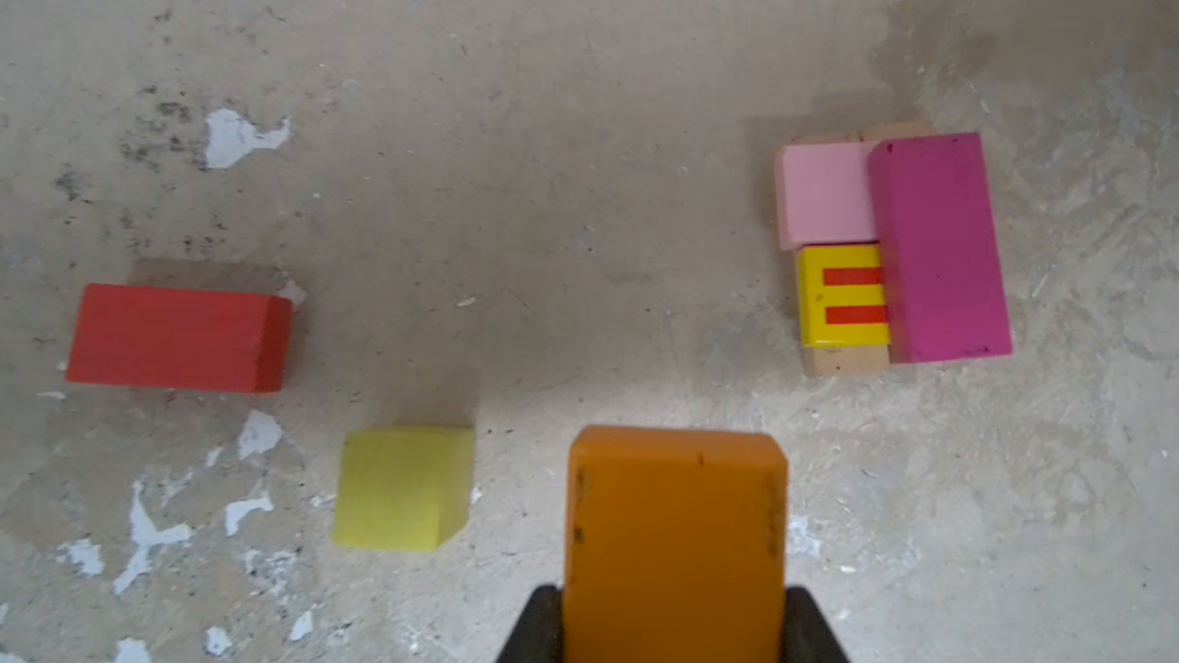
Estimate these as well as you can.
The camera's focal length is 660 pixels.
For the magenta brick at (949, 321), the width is 0.032 m.
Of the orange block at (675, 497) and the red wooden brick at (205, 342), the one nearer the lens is the orange block.
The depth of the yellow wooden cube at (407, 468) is 0.190 m.
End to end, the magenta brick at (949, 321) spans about 0.059 m.
